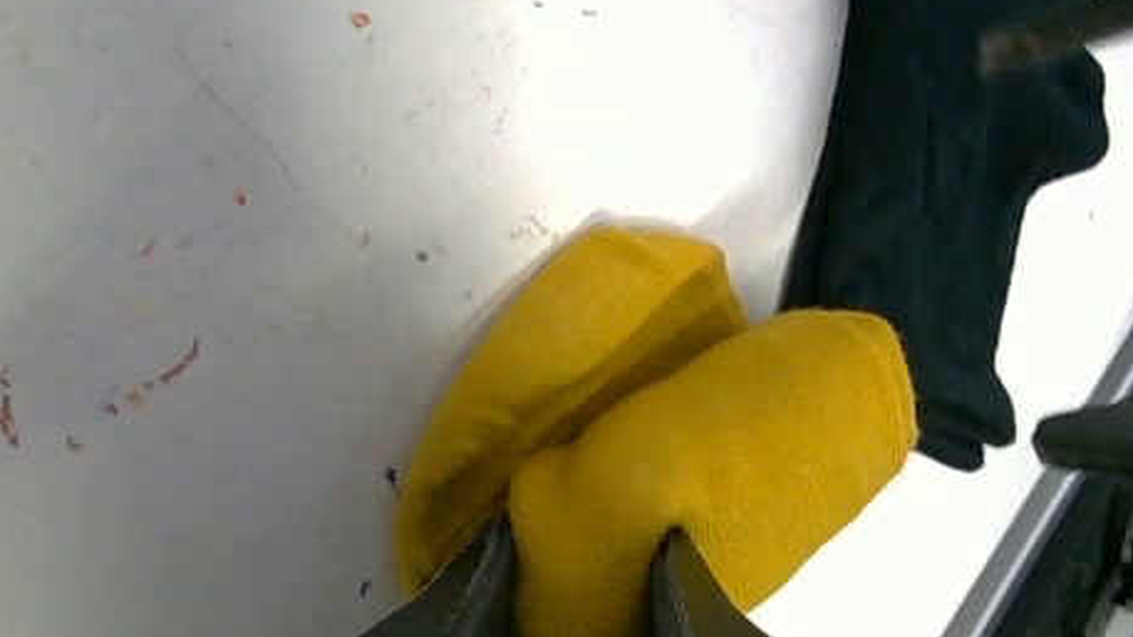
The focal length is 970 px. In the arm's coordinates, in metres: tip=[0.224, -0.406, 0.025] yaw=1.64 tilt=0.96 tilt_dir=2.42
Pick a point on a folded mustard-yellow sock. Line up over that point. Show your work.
Folded mustard-yellow sock: pixel (730, 449)
Spot straight below the gripper: (516, 516)
Offset right in the picture ≈ 0.014 m
Offset up in the picture ≈ 0.016 m
Picture right, in the arm's axes = (cos(yaw), sin(yaw)) = (cos(1.64), sin(1.64)) = (-0.069, 0.998)
Picture up, in the arm's axes = (-sin(yaw), cos(yaw)) = (-0.998, -0.069)
Move = offset right · picture right + offset up · picture up = 0.014 · (-0.069, 0.998) + 0.016 · (-0.998, -0.069) = (-0.017, 0.013) m
New position = tip + move = (0.224, -0.406) + (-0.017, 0.013) = (0.207, -0.393) m
Distance to move = √((-0.017)² + 0.013²) = 0.021 m
Lined up already (within 0.02 m)? 0.021 ≥ 0.02, so no
